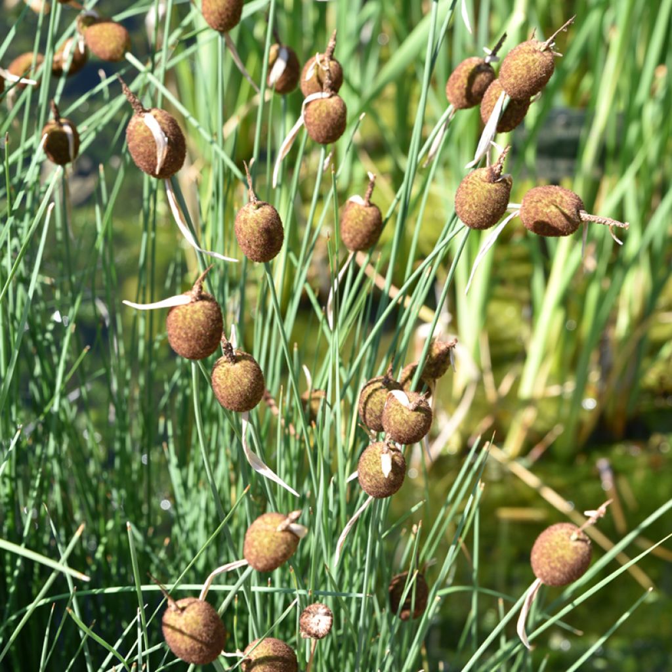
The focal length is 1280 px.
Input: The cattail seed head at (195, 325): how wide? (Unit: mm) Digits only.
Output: 21
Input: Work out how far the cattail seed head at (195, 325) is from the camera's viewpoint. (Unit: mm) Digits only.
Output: 477
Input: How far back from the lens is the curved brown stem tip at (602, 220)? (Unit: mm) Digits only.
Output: 485
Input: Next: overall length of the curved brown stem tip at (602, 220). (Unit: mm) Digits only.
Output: 20
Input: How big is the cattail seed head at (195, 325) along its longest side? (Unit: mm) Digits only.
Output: 35
